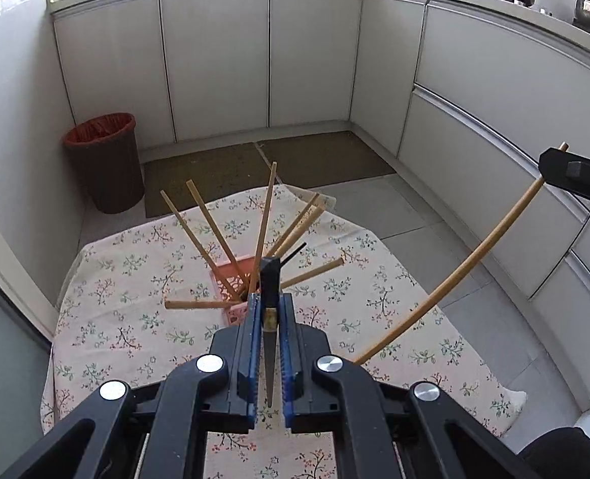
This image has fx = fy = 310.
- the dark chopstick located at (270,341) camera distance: 12.3 centimeters
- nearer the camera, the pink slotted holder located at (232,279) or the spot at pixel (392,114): the pink slotted holder located at (232,279)
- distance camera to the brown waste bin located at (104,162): 82.8 centimeters
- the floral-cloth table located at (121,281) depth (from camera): 47.7 centimeters
